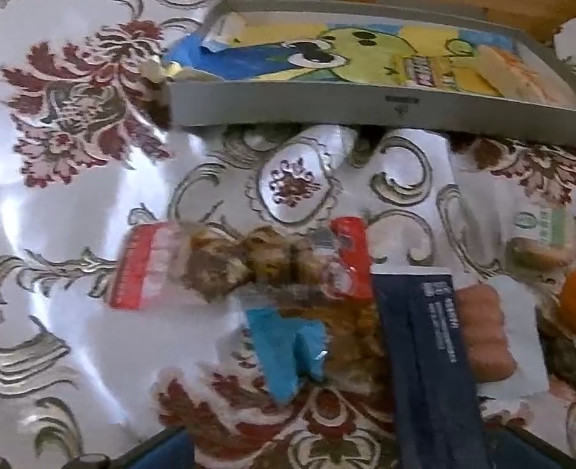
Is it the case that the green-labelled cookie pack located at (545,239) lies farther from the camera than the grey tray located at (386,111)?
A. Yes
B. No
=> B.
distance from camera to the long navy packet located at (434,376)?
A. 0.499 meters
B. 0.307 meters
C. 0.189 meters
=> C.
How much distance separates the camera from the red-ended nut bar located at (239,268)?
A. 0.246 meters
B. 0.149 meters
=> A.
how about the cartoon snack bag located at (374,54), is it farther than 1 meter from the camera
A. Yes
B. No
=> B.
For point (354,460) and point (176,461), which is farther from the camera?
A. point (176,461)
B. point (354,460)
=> B.
